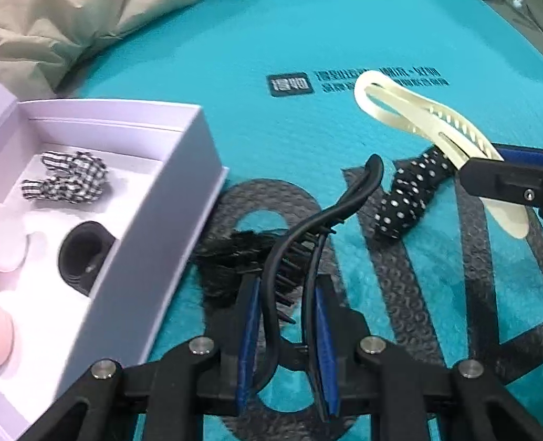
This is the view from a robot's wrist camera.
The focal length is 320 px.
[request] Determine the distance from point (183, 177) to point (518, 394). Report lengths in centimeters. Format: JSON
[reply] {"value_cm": 23.3}
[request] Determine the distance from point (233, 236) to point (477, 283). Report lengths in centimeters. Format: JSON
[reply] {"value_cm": 15.4}
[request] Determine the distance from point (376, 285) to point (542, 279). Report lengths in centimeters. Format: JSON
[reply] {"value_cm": 12.7}
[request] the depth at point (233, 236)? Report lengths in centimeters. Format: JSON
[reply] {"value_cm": 17.7}
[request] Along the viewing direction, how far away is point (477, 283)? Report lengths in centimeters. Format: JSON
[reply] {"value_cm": 17.2}
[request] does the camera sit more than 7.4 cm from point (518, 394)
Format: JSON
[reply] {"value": true}
